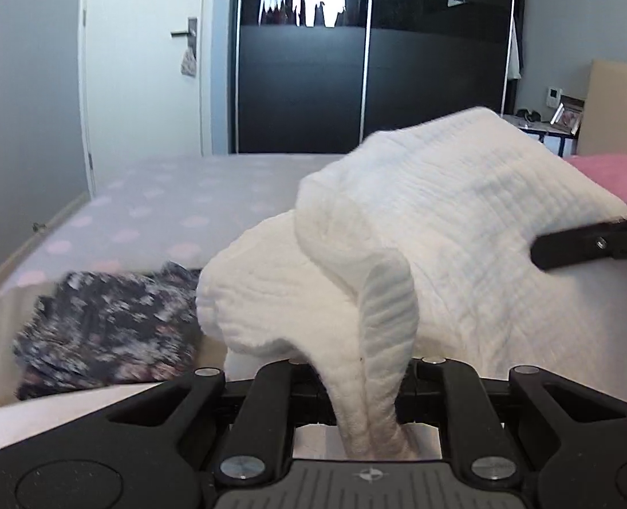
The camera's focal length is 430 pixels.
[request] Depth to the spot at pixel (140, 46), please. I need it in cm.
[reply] approximately 214.5 centimetres
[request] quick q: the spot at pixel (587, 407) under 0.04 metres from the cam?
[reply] no
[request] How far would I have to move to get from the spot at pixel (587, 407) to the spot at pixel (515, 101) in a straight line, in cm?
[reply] approximately 291.2 centimetres
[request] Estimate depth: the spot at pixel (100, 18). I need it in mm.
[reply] approximately 2033 millimetres
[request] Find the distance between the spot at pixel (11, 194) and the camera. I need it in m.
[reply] approximately 1.620 metres
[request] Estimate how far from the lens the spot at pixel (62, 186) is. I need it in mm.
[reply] approximately 2122 millimetres
